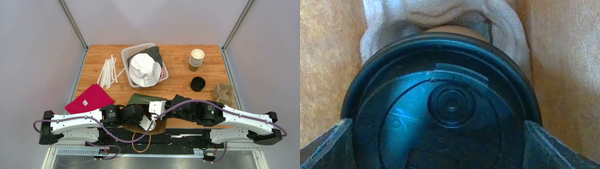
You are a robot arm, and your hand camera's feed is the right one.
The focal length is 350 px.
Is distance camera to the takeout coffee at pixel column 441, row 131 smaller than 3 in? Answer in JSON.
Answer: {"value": false}
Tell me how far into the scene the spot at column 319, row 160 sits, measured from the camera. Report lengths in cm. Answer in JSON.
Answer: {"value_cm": 9.7}
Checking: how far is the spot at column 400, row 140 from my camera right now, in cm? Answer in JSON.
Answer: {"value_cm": 13.7}
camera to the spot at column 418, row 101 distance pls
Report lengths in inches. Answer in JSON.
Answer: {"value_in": 5.2}
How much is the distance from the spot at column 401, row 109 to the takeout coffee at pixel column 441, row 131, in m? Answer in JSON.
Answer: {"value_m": 0.017}
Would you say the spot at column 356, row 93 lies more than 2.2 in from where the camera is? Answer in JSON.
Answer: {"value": true}
